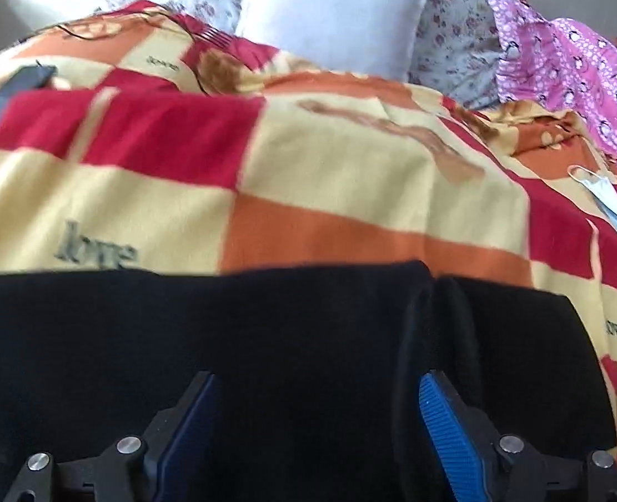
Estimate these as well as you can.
Going straight from the surface at (271, 254) to the surface at (60, 170) covers 15.9cm.
The surface at (271, 254) lies at roughly 20.5cm from the camera.
In this image, the surface at (224, 118) is behind the surface at (362, 371) by roughly 7.0cm.
Of the surface at (295, 193) and the surface at (300, 87), the more remote from the camera is the surface at (300, 87).
In this image, the depth of the surface at (384, 265) is roughly 18.5cm.
The depth at the surface at (60, 170) is 18.4cm.
